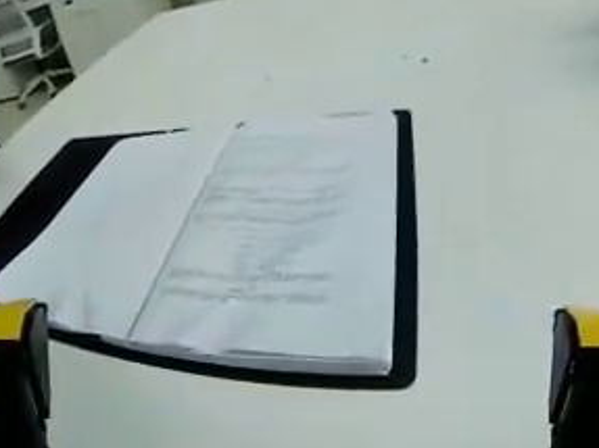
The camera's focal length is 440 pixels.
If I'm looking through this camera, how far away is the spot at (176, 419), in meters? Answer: 0.260m
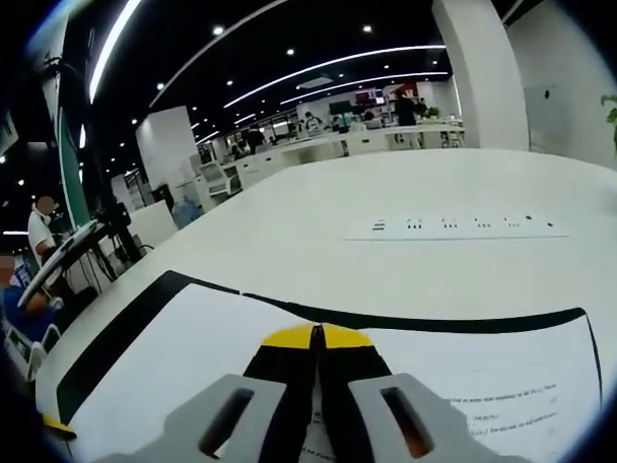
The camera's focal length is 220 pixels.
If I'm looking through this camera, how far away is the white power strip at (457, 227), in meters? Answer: 0.189m
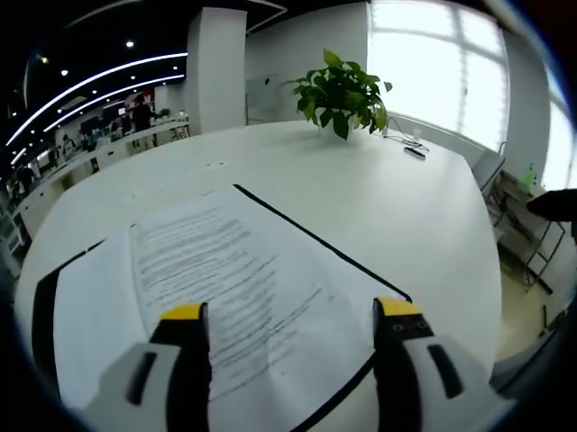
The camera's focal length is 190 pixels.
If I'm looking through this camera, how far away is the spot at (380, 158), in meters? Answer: 0.515m
